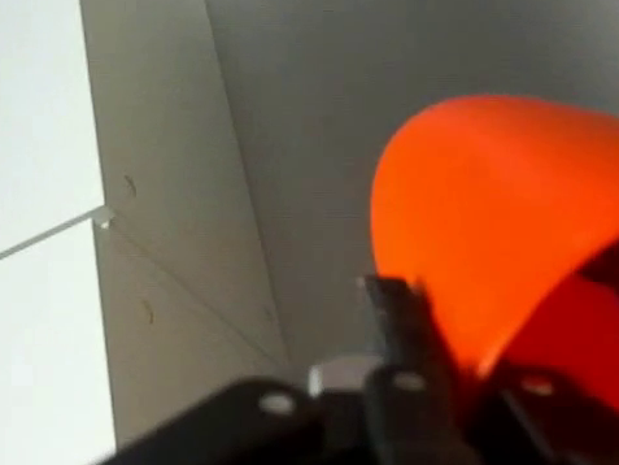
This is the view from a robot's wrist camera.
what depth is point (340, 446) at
12.3 centimeters

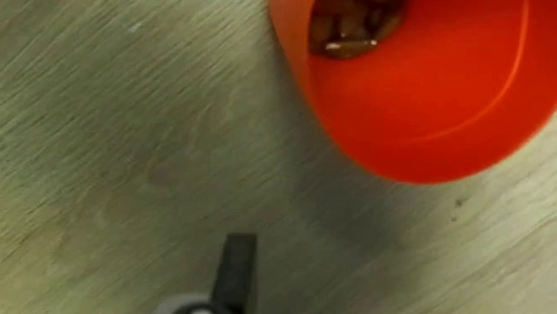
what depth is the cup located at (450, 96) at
21.2 centimeters

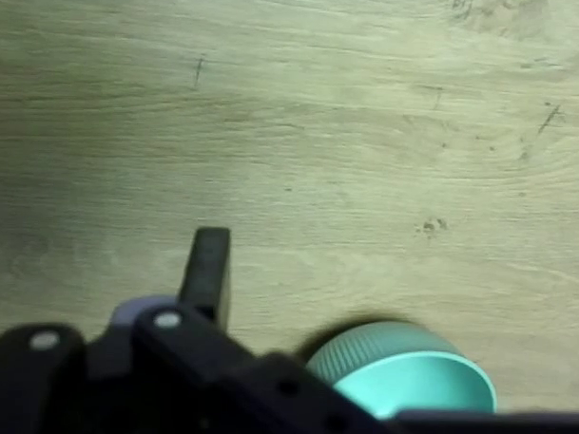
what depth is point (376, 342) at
49.3 centimeters

